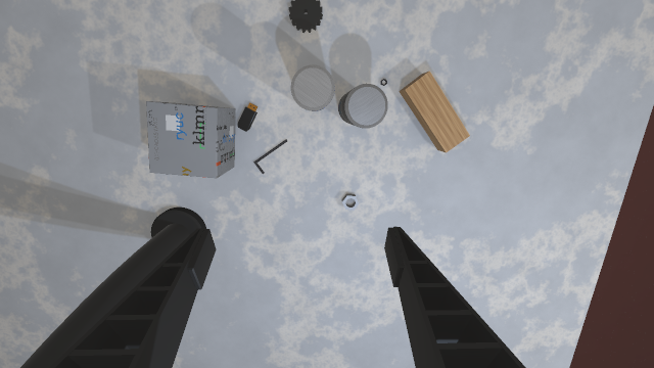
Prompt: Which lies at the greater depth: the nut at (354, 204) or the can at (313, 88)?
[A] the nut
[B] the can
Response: A

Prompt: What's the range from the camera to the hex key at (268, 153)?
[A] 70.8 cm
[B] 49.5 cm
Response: B

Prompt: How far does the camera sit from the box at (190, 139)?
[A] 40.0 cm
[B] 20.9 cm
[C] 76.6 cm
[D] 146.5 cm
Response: A

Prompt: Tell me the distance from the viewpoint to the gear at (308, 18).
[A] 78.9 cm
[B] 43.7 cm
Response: B

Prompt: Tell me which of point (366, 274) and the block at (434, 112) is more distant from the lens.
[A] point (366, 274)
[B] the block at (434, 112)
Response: A

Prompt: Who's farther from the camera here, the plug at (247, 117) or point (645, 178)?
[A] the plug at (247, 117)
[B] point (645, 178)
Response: B

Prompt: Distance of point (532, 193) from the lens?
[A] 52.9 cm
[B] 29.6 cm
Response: A

